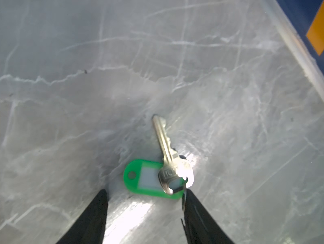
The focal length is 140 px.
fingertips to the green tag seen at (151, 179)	0.01 m
